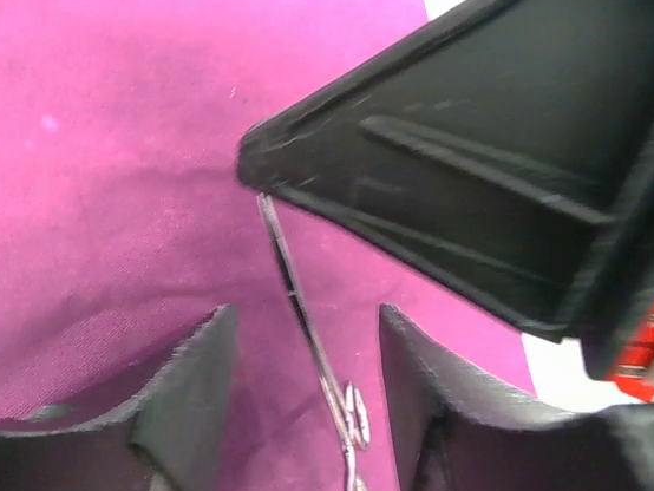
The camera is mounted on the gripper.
Q: Tell me the distance between the spot at (142, 408) and the spot at (540, 207). [inches] Number only.
A: 2.9
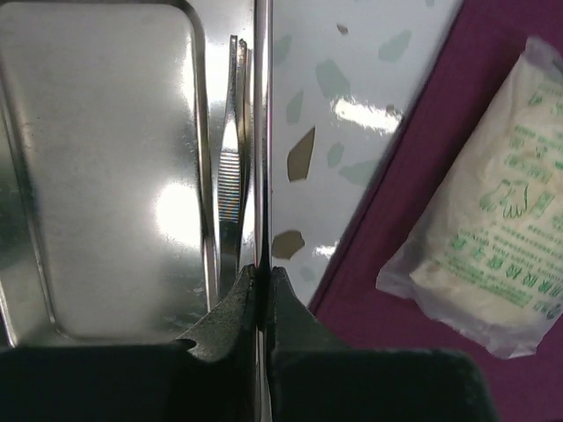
Q: Tell me the distance between the spot at (500, 309) and the spot at (60, 134). [inches] Number only.
A: 8.5
